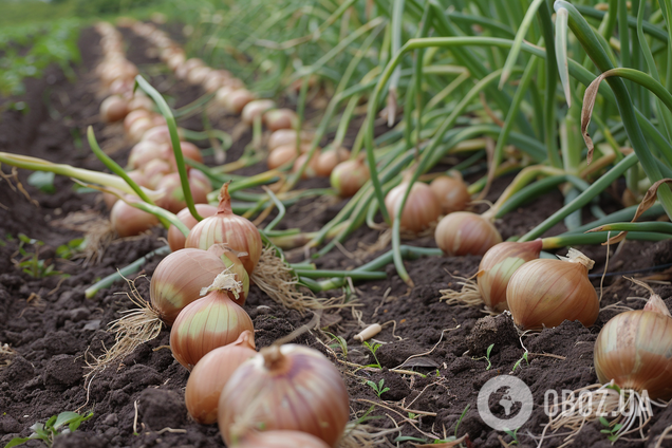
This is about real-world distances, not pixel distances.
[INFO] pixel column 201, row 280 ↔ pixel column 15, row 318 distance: 30.0 cm.
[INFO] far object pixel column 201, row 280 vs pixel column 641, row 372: Pixel column 201, row 280.
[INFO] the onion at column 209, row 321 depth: 65.9 cm.
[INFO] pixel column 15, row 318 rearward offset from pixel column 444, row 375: 16.8 cm.
